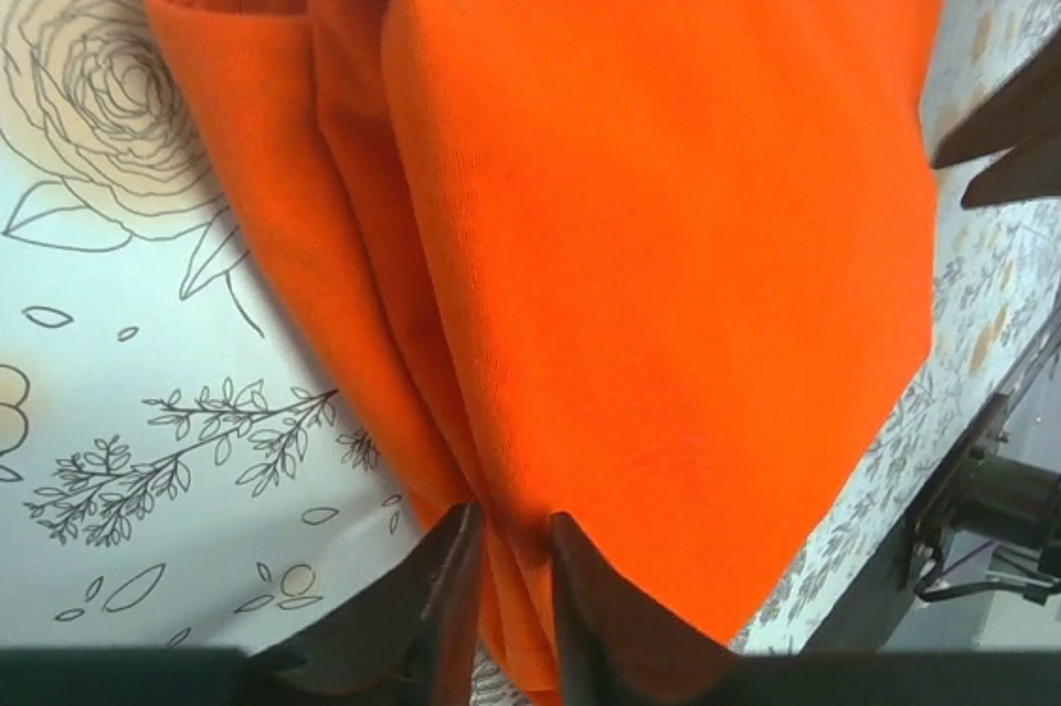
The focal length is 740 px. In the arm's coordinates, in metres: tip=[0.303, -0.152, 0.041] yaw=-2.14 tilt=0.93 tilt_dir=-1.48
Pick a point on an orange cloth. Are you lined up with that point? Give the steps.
Orange cloth: at (596, 234)
Where the gripper would land if it went straight down: (508, 522)
Error right in the image ≈ 0.033 m
Error up in the image ≈ 0.053 m
Image right, in the arm's axes = (cos(yaw), sin(yaw)) = (cos(-2.14), sin(-2.14)) = (-0.539, -0.842)
Image up, in the arm's axes = (-sin(yaw), cos(yaw)) = (0.842, -0.539)
Move = error right · image right + error up · image up = 0.033 · (-0.539, -0.842) + 0.053 · (0.842, -0.539) = (0.027, -0.056) m
Goal = tip + move = (0.303, -0.152) + (0.027, -0.056) = (0.330, -0.208) m
Distance to move = √(0.027² + (-0.056)²) = 0.062 m
Lined up (within 0.02 m)? 0.062 ≥ 0.02, so no
